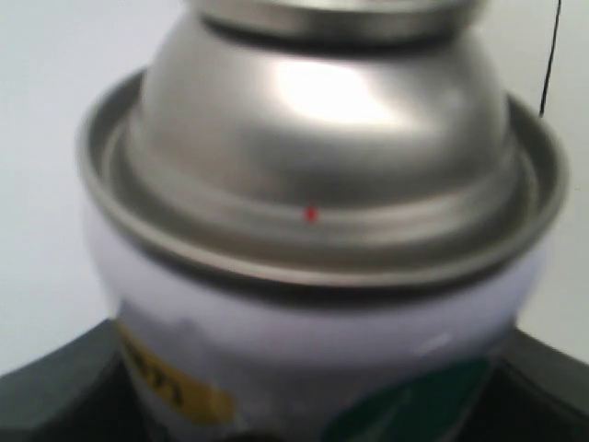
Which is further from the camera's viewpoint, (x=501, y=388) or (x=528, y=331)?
(x=528, y=331)

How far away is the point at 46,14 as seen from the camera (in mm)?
156

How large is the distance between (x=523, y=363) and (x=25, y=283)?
172mm

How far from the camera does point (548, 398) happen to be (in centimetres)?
6.8

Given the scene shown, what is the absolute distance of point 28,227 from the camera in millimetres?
171

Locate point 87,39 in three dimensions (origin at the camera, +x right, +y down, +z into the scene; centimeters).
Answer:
(-7.1, -5.6, 15.8)

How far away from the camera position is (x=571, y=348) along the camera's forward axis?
188 millimetres

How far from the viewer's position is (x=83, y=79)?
0.527 ft

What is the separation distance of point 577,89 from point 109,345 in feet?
0.571

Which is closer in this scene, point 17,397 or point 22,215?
point 17,397

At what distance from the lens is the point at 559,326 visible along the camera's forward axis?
18.5 cm

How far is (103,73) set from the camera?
0.160 metres

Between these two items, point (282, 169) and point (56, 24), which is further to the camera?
point (282, 169)

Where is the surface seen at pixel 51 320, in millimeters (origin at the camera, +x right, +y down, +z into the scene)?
(-94, 47, 178)

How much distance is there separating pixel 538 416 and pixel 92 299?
15.8 cm

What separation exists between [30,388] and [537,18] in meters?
0.184

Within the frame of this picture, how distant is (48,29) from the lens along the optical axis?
0.516 feet

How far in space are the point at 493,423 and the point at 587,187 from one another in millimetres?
128

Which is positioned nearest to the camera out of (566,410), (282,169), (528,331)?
(566,410)

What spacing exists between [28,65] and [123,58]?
33mm

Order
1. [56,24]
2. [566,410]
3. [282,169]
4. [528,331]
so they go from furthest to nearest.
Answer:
[282,169], [528,331], [56,24], [566,410]

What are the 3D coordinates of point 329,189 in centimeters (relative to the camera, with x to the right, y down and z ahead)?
(1.8, -0.5, 21.5)

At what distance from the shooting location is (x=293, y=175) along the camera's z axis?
0.216 meters
